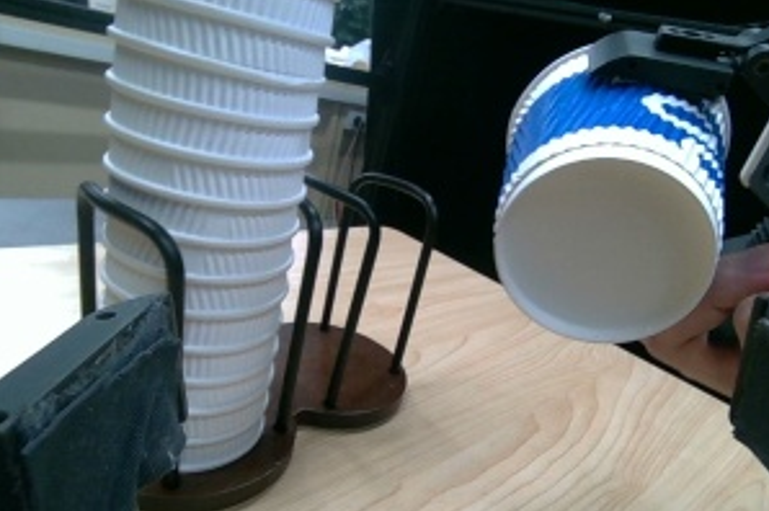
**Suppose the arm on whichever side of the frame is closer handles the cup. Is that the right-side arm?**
Yes

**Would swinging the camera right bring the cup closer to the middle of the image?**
Yes

